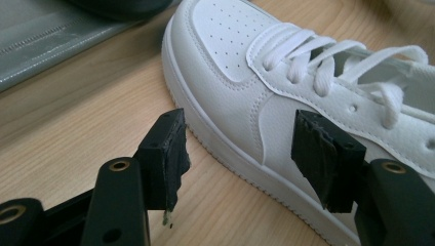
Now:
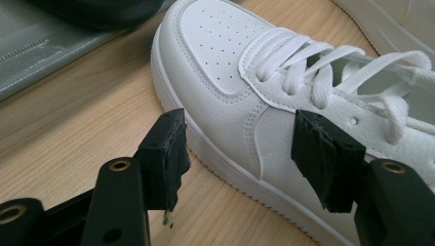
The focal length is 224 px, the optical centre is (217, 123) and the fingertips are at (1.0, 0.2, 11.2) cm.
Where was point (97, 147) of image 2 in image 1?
[108, 129]
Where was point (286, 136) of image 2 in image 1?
[289, 123]
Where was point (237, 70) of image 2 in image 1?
[245, 59]
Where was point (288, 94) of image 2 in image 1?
[292, 83]
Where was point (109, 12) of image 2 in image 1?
[124, 3]
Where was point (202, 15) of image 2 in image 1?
[213, 9]
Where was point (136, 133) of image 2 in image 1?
[146, 119]
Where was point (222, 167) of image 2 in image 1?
[226, 153]
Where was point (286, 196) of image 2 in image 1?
[286, 181]
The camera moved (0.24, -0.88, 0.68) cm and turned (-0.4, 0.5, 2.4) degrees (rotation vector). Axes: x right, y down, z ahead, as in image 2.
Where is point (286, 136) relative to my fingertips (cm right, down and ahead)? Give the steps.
Same point in image 1: (289, 123)
Lens distortion: small
Without the rotation = (289, 123) rotated by (0.4, -0.5, -2.4) degrees = (287, 118)
Parallax in y = 118 - 136 = -18 px
Pixels from centre = 118 - 123 = -5 px
Depth = (focal length * move down - pixels from centre * move ahead) / parallax = (224 * (-0.88) - (-5) * 0.68) / (-18) = (-197.12 - (-3.4)) / (-18) = -193.72 / (-18) = 10.8 cm
Right of the camera = (x - centre x) * depth / focal length = (286 - 217) * 10.8 / 224 = 3.3 cm
Down from the camera = (y - centre y) * depth / focal length = (136 - 123) * 10.8 / 224 = 0.6 cm
Offset = (right, down, depth) - fingertips = (3.3, 0.6, 10.8) - (1.0, 0.2, 11.2) = (2.3, 0.4, -0.4) cm
Would the fingertips close on that exact spot? maybe
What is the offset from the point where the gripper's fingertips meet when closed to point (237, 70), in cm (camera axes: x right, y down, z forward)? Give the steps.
Same point in image 1: (245, 59)
Lens distortion: small
Without the rotation = (245, 59) rotated by (0.4, -0.5, -2.4) degrees = (240, 56)
Parallax in y = 56 - 70 = -14 px
Pixels from centre = 56 - 123 = -67 px
Depth = (focal length * move down - pixels from centre * move ahead) / parallax = (224 * (-0.88) - (-67) * 0.68) / (-14) = (-197.12 - (-45.56)) / (-14) = -151.56 / (-14) = 10.8 cm
Right of the camera = (x - centre x) * depth / focal length = (237 - 217) * 10.8 / 224 = 1.0 cm
Down from the camera = (y - centre y) * depth / focal length = (70 - 123) * 10.8 / 224 = -2.6 cm
Offset = (right, down, depth) - fingertips = (1.0, -2.6, 10.8) - (1.0, 0.2, 11.2) = (0.0, -2.8, -0.4) cm
Would the fingertips close on that exact spot? no
